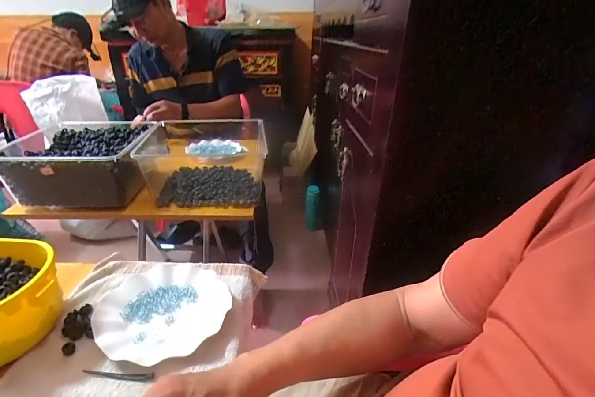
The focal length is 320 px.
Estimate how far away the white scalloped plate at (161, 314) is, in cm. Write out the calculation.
Edge pixels: (94, 308), (231, 308)
Physical span across the view ≈ 20.4 cm
Apparent span = 231 − 94 = 137 px
Depth = focal length × physical span / apparent span = 320 × 20.4 / 137 = 47.6 cm
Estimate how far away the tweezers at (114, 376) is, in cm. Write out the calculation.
Edge pixels: (84, 373), (154, 376)
Physical span across the view ≈ 8.7 cm
Apparent span = √((154 − 84)² + (376 − 373)²) = 70 px
Depth = focal length × physical span / apparent span = 320 × 8.7 / 70 = 39.8 cm
